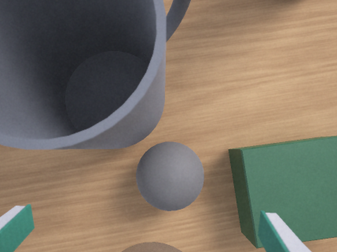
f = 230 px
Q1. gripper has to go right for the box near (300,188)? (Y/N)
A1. Y

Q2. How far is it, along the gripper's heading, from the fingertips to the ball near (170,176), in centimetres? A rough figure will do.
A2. 5 cm

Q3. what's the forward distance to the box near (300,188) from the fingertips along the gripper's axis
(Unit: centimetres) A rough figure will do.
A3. 6 cm

